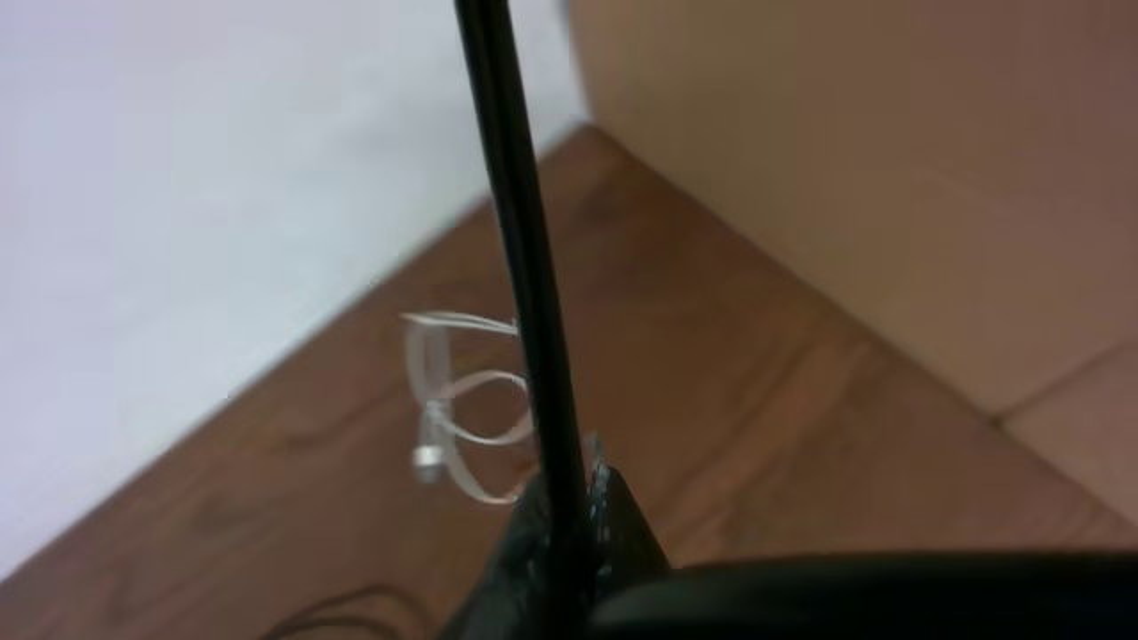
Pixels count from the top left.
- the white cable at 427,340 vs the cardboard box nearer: The cardboard box
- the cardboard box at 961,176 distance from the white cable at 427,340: 392 millimetres
